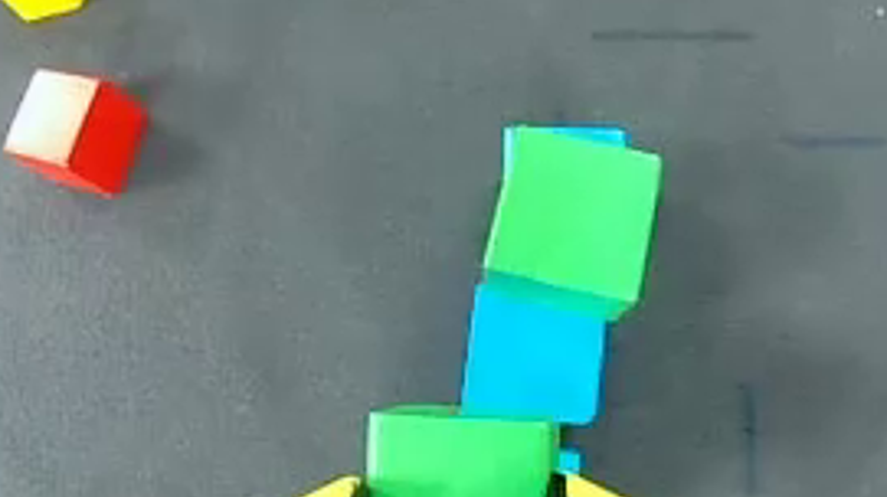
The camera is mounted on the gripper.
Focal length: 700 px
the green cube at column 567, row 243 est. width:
0.029 m.
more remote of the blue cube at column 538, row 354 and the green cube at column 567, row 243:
The blue cube.
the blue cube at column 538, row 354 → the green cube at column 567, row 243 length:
0.033 m.
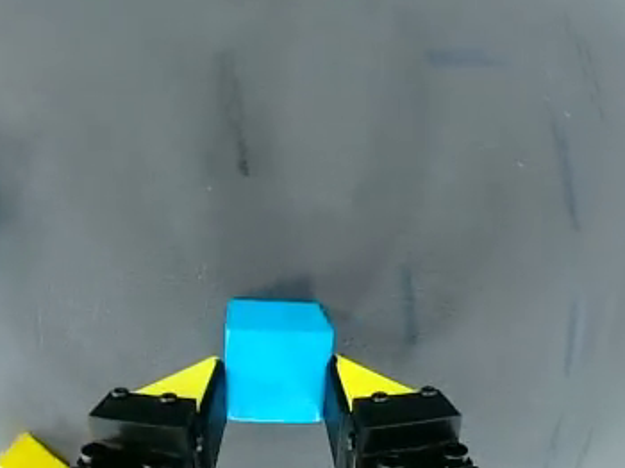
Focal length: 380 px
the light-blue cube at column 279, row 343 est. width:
0.028 m.
